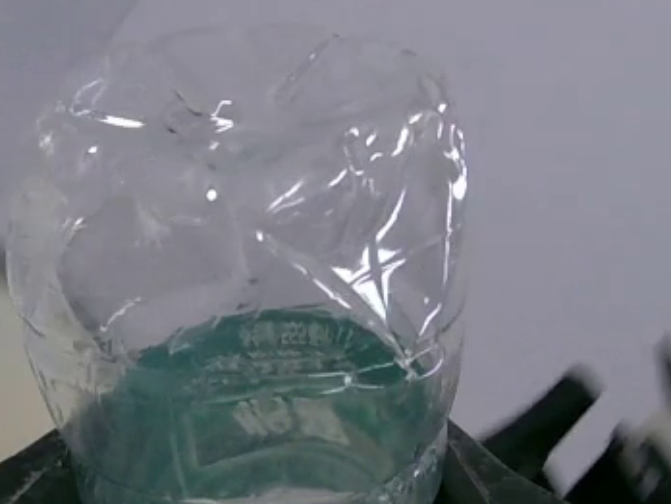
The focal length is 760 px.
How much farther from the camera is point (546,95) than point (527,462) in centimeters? approx. 21.6 cm
